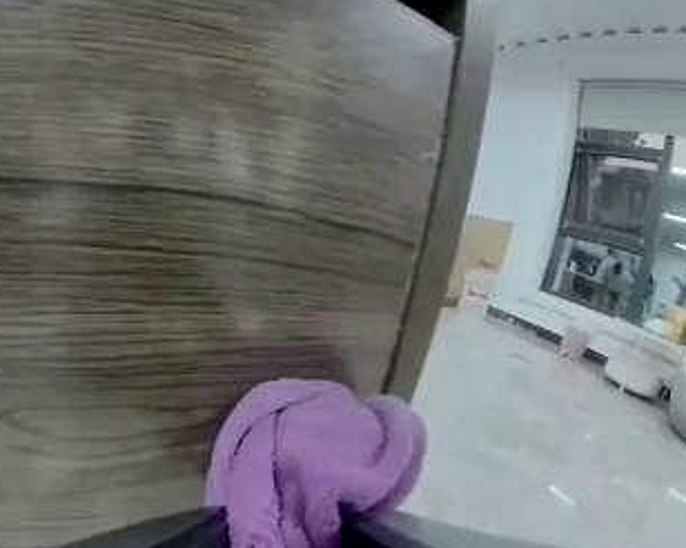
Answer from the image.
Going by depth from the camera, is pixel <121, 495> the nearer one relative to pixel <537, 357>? yes
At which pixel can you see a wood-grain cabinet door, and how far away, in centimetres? <1, 243>, 6 centimeters
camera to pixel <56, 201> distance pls Somewhere near 6 centimeters.
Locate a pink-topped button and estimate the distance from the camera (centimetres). This image doesn't seem to have a pink-topped button in it.
